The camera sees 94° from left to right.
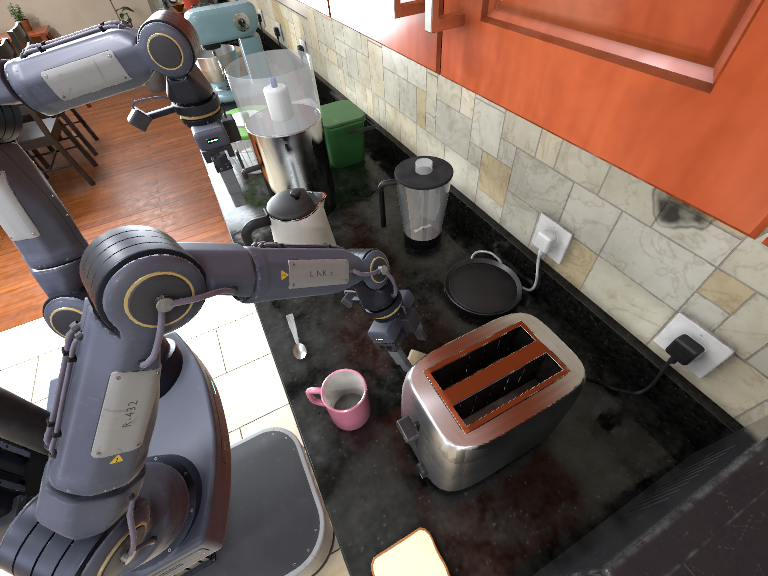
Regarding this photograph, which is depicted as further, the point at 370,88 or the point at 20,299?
the point at 20,299

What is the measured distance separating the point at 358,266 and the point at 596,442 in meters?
0.516

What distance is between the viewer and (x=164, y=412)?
2.312ft

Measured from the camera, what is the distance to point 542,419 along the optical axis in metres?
0.489

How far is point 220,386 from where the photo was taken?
1.744 metres

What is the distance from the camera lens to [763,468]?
329 mm

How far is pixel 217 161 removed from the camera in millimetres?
564

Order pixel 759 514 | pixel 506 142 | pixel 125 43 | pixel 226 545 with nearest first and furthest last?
1. pixel 759 514
2. pixel 125 43
3. pixel 506 142
4. pixel 226 545

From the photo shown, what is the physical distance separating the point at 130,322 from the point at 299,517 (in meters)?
1.081

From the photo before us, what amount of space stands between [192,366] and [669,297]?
35.81 inches

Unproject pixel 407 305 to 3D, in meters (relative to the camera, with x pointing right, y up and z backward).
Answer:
(0.044, -0.032, -0.661)

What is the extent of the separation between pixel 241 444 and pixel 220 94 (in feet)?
5.203

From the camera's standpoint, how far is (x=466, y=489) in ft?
1.928

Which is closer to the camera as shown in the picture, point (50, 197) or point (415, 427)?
point (415, 427)

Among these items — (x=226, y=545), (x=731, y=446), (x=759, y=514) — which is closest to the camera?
(x=759, y=514)

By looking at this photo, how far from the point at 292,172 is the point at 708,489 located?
3.145ft

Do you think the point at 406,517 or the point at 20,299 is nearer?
the point at 406,517

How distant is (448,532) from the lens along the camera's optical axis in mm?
551

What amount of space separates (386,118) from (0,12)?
5.279m

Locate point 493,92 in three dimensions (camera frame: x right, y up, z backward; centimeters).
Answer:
(9.5, 16.9, -30.8)

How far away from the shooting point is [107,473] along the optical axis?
378 mm

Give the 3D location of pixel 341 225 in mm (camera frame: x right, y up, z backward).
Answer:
(-127, 186, -1061)

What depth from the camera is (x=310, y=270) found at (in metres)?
0.473
